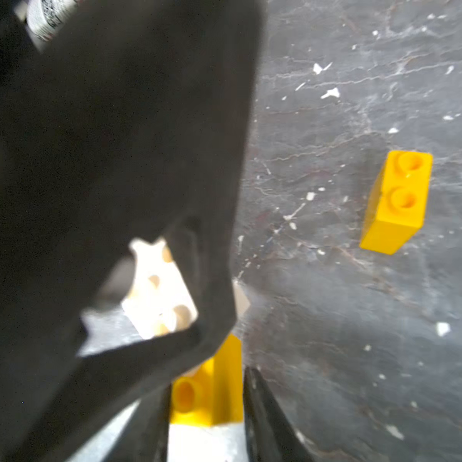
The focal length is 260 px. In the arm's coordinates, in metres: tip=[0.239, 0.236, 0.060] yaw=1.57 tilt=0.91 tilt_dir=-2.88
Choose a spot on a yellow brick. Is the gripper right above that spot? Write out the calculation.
Yellow brick: at (397, 201)
Where the gripper would land: (242, 369)
Error right in the picture: about 0.075 m
Error up in the picture: about 0.061 m
Picture right, in the arm's axes = (cos(yaw), sin(yaw)) = (cos(1.57), sin(1.57)) = (0.001, 1.000)
Picture up, in the arm's axes = (-sin(yaw), cos(yaw)) = (-1.000, 0.001)
Move = error right * picture right + error up * picture up = 0.075 * (0.001, 1.000) + 0.061 * (-1.000, 0.001) = (-0.061, 0.075) m
New position = tip + move = (0.239, 0.236) + (-0.061, 0.075) = (0.178, 0.311) m
Length of the move = sqrt((-0.061)^2 + 0.075^2) = 0.097 m
Lined up (within 0.02 m)? 0.097 >= 0.02, so no
